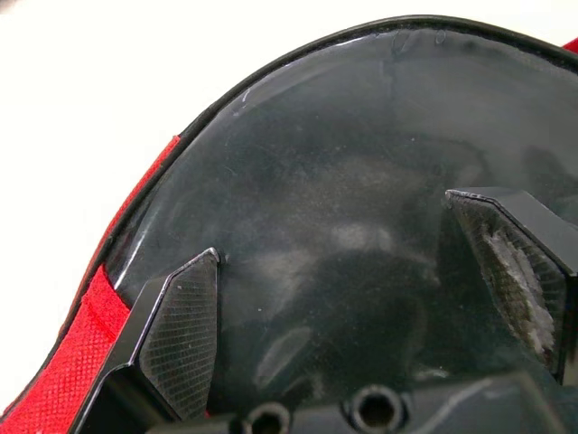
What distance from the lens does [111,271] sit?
0.105 metres

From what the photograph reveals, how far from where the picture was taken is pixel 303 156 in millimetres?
113

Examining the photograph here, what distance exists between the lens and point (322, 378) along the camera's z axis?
88 millimetres

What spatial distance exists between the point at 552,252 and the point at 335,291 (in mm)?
52

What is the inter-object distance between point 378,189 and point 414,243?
0.062 ft

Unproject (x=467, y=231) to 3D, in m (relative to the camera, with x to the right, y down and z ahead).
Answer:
(0.045, 0.004, 0.086)

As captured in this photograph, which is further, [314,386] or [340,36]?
[340,36]

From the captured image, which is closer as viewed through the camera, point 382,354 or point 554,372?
point 554,372

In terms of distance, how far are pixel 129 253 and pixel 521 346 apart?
0.351 ft

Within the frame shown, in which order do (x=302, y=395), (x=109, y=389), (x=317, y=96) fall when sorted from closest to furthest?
(x=109, y=389)
(x=302, y=395)
(x=317, y=96)

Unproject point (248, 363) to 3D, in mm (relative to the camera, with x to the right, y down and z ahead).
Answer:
(-9, 38, 92)

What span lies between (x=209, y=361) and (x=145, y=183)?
7.2 cm

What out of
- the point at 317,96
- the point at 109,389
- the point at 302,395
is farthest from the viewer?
the point at 317,96

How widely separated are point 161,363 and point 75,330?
40 millimetres

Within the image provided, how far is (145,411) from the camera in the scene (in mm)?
62

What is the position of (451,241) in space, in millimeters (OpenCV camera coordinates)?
(45, 7, 95)

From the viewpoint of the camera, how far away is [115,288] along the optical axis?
10.2 cm

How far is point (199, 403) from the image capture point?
73 millimetres

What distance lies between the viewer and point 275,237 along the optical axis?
107mm

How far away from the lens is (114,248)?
11.5cm

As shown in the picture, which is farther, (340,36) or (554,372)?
(340,36)

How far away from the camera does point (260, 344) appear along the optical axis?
94 millimetres

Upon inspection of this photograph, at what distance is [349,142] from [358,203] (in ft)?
0.068
